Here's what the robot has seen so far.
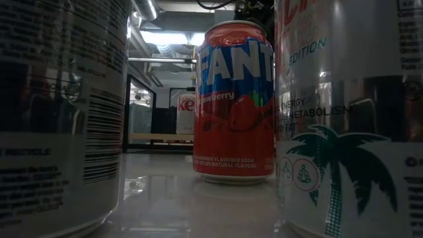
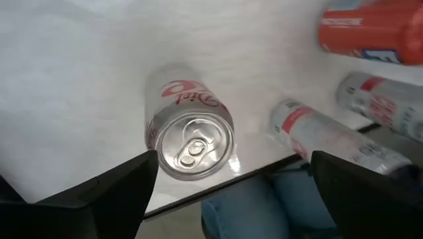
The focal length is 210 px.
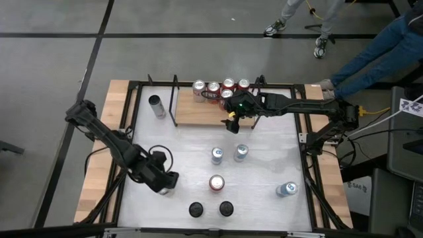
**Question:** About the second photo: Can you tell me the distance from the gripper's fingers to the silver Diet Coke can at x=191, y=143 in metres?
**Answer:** 0.033

